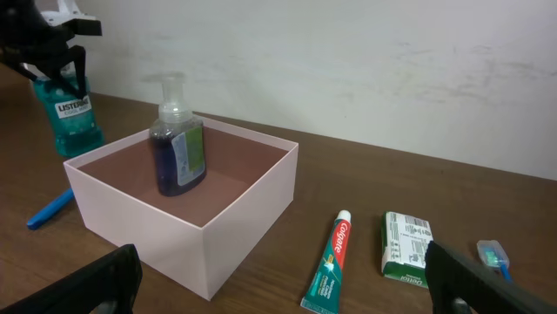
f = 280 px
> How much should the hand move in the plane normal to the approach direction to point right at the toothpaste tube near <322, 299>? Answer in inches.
1.7 inches right; 6.3 inches down.
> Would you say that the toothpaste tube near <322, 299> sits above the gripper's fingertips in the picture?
No.
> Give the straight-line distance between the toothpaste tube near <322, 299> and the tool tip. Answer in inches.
Approximately 7.9 inches.
